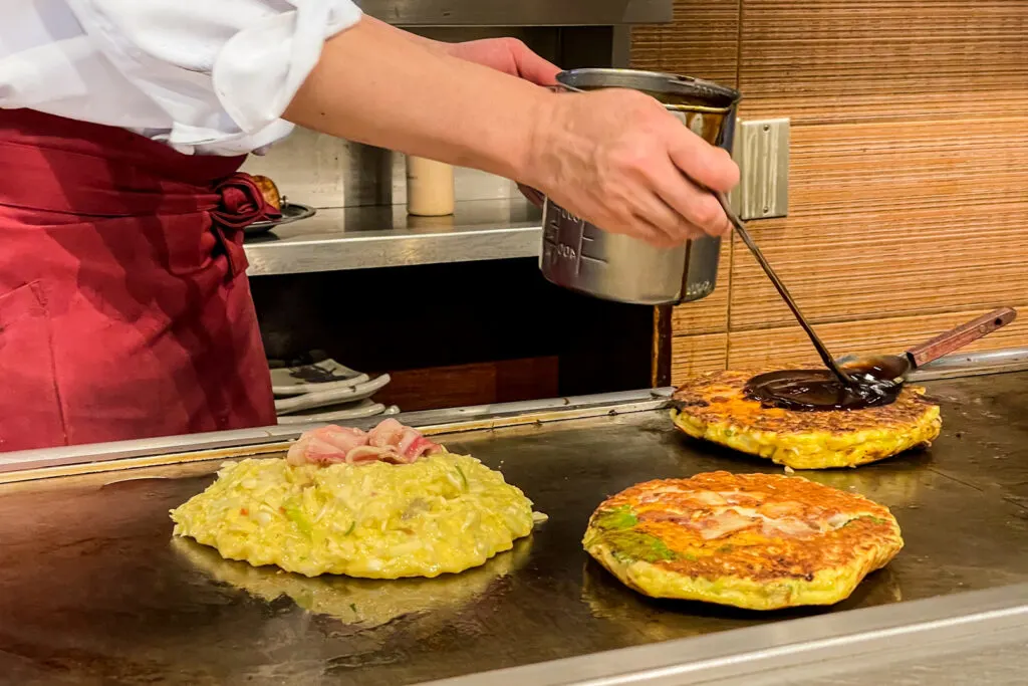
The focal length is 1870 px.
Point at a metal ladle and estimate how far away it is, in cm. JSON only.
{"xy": [785, 295], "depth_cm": 114.0}
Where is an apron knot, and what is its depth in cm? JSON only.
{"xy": [239, 215], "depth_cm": 130.4}
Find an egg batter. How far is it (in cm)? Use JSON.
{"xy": [358, 515], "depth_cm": 104.8}
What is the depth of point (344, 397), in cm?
173.2
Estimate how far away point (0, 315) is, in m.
1.201
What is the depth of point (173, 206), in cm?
126.5
